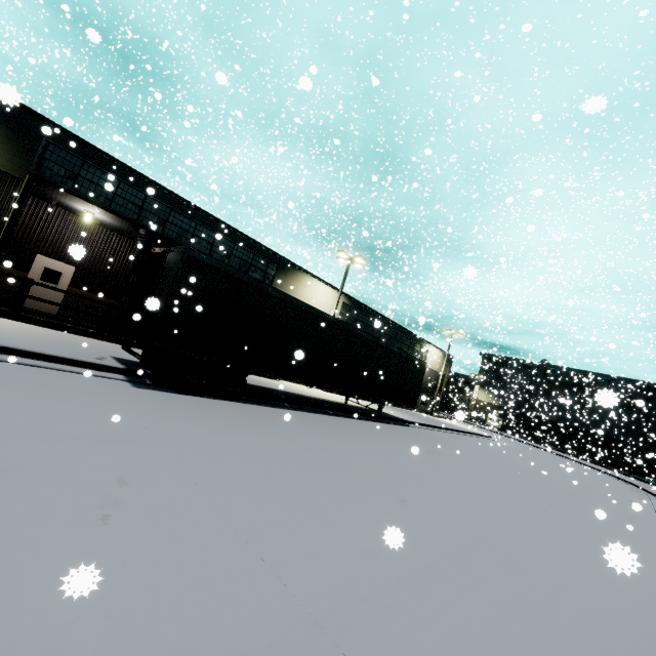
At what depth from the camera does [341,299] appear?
2688 centimetres

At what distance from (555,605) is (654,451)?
184 feet

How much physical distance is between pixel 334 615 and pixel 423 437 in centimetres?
1497

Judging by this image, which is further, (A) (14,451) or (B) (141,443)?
(B) (141,443)

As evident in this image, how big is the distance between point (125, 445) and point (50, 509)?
1832 mm

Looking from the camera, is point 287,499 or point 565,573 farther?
point 565,573

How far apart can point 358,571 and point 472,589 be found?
1422 mm

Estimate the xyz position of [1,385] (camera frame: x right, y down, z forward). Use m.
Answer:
(-5.49, 0.97, 5.52)

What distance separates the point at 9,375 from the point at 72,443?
3.38 metres

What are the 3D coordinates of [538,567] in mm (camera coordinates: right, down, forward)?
(3148, 3577, 4902)

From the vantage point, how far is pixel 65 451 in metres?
3.97

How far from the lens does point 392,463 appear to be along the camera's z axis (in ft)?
28.4

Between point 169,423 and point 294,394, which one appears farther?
point 294,394

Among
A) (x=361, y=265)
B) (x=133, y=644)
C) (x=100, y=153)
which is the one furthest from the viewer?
(x=361, y=265)

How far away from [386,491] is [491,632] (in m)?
3.22

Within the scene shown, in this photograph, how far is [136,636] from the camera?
6.59 feet

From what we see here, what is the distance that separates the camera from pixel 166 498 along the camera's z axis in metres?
3.64

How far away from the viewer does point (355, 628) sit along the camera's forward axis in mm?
2594

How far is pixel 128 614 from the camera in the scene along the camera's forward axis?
2133 millimetres

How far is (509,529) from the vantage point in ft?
20.6

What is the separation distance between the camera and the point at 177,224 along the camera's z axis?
1752 cm

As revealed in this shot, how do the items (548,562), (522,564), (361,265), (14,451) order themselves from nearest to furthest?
(14,451) < (522,564) < (548,562) < (361,265)

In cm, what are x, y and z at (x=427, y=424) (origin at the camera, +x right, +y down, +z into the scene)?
(667, 646, 2188)
